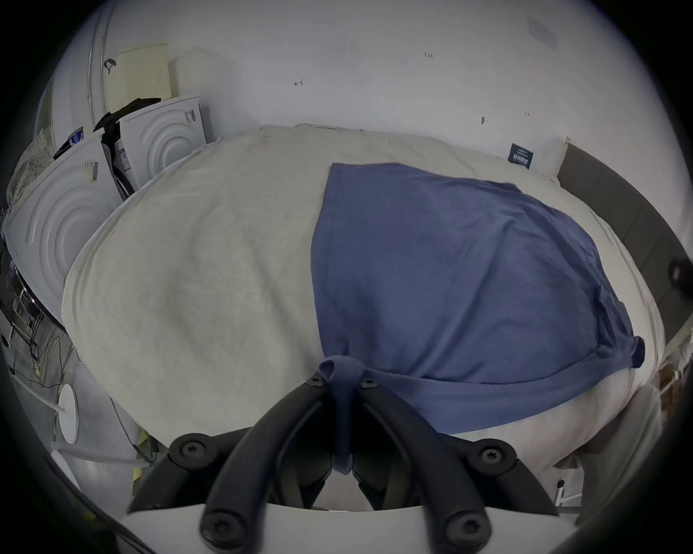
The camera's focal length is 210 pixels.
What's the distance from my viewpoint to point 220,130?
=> 0.935 m
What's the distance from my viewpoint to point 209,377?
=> 0.130 m
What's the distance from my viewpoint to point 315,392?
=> 0.080 m
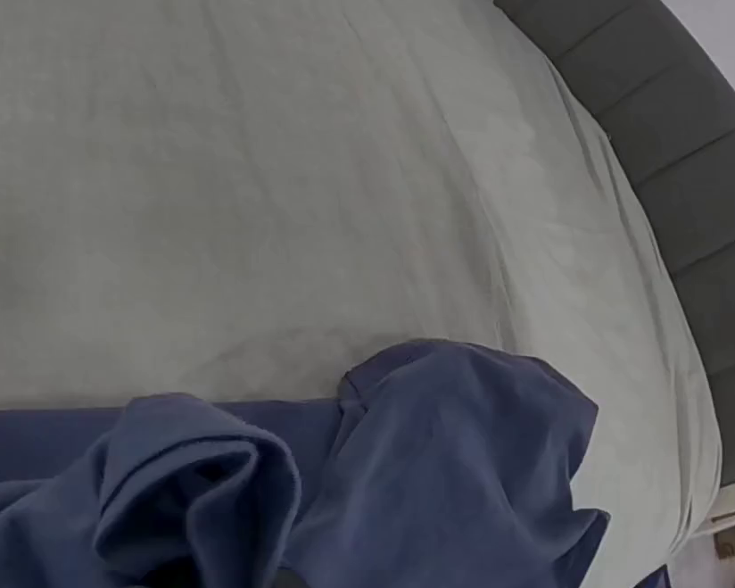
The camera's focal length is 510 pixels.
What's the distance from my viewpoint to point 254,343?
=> 0.213 m
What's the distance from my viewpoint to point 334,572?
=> 0.165 m
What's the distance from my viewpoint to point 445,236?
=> 0.361 m
